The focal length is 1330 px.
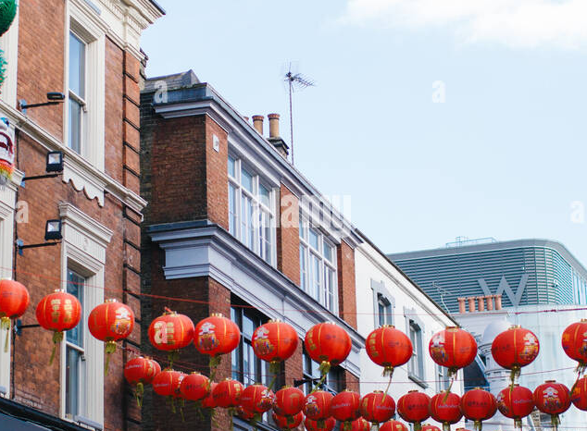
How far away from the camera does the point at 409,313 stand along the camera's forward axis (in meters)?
43.3

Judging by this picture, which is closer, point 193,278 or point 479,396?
point 479,396

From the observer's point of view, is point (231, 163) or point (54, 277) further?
point (231, 163)

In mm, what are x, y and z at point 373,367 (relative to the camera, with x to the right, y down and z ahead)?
(2360, 4490, 39118)

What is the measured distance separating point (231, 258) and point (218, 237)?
1041 millimetres

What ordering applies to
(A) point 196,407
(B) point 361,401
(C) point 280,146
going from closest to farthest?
(B) point 361,401
(A) point 196,407
(C) point 280,146

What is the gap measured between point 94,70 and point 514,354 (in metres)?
9.57

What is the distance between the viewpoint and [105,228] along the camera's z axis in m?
22.6

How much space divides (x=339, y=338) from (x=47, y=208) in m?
5.38

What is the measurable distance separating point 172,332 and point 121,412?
5.02 meters

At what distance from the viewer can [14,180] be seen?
791 inches

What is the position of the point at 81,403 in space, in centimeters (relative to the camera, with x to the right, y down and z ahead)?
(-343, 304, 2145)

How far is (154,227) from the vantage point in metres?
28.2

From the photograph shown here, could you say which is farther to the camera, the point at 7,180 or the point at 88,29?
the point at 88,29

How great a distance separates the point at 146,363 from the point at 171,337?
320cm

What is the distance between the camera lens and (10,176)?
18062 mm

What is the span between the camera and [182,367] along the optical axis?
2782 centimetres

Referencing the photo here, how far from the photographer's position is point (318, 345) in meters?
18.6

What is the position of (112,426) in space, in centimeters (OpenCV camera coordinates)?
(-299, 350, 2192)

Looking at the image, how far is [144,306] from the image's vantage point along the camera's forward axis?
27.6 m

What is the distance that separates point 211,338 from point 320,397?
3.54 metres

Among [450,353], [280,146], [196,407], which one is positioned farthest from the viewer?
[280,146]

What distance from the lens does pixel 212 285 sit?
27.9 meters
